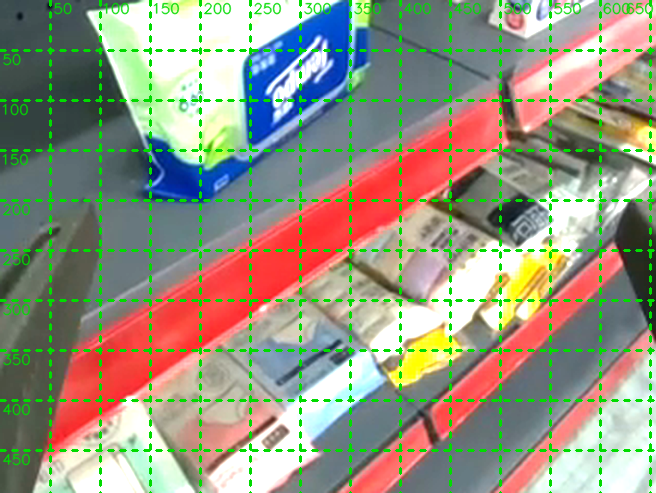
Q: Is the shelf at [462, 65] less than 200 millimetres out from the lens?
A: nope
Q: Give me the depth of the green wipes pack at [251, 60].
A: Estimated at 346 millimetres.
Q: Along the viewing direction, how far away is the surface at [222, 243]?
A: It's roughly 351 millimetres from the lens.
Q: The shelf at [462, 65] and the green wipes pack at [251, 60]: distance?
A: Somewhere around 198 millimetres.
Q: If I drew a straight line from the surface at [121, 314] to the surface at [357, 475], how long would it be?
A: Straight line: 469 millimetres.
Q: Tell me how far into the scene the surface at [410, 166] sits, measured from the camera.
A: 423 millimetres.
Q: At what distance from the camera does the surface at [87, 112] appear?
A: 458 millimetres from the camera.
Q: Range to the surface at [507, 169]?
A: The camera is 926 millimetres from the surface at [507, 169].
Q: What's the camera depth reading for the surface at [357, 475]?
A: It's 721 millimetres away.
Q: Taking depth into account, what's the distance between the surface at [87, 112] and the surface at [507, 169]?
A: ~618 millimetres
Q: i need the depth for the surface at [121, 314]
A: Depth: 322 millimetres.
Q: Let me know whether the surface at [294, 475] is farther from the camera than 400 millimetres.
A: yep
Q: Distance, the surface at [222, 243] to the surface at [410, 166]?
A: approx 136 millimetres
